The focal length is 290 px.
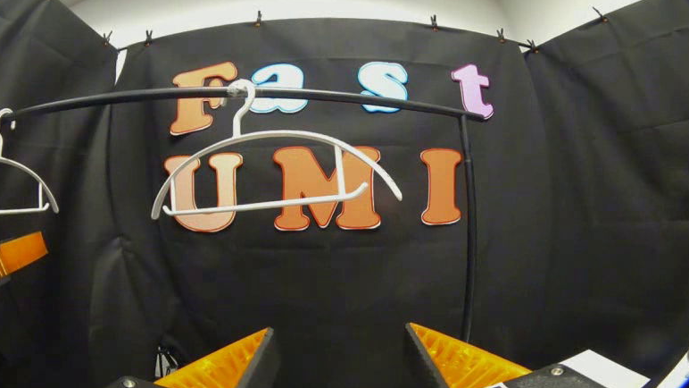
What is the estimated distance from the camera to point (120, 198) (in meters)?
0.931

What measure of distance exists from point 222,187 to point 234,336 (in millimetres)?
698

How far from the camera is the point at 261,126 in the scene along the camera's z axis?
1.071 meters

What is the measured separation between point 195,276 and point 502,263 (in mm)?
1298

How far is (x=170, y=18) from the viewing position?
1.324 m

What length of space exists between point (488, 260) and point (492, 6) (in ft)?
7.896

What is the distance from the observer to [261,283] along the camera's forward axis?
991 millimetres

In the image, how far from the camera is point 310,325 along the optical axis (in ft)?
3.241

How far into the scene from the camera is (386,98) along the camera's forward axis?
1.563 ft

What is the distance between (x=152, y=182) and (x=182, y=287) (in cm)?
52.2

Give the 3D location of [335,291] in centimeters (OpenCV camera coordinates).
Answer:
(-3.2, 40.8, 100.2)

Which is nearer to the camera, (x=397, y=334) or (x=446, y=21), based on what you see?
(x=397, y=334)

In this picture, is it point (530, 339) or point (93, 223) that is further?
point (530, 339)

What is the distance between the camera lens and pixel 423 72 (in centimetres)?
114.2

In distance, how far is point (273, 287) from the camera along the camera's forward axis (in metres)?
0.992

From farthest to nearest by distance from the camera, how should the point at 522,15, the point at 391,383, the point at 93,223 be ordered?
the point at 522,15
the point at 391,383
the point at 93,223

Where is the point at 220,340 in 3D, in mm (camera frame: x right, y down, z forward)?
(-514, 698, 971)

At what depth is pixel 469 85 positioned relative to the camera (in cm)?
115.1

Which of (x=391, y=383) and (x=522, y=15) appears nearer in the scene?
(x=391, y=383)

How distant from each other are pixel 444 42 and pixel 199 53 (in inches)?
46.78

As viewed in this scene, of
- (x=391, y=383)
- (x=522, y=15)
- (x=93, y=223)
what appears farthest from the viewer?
(x=522, y=15)

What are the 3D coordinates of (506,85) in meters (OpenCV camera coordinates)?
(0.815, -0.613, 1.163)

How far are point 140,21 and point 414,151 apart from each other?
6.733 feet
